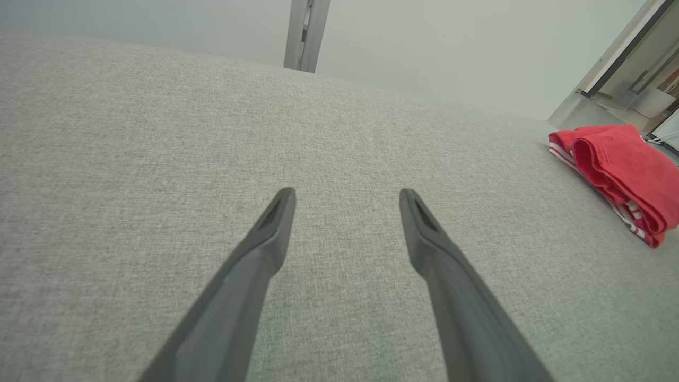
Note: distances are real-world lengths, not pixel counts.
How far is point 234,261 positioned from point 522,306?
185 mm

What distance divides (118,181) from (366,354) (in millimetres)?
163

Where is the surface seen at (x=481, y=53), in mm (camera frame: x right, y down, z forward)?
(402, -366, 716)

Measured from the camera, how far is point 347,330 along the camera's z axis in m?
0.125

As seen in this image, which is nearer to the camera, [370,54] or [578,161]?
[578,161]

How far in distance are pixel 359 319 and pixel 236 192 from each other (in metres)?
0.102

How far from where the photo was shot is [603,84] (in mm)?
3061

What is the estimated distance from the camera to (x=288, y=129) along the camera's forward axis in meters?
0.220

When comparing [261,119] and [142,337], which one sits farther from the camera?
[261,119]

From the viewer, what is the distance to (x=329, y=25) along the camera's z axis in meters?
0.576

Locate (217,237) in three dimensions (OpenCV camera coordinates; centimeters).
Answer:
(-6.5, 3.0, 13.8)

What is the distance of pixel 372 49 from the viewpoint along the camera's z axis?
636mm

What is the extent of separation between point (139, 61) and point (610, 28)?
1.227 meters

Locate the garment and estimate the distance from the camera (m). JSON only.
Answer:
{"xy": [626, 164], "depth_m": 0.304}

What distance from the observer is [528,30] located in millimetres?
703

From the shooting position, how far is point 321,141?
220mm

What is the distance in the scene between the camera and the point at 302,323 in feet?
0.399

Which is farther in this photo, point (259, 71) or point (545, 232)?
point (259, 71)
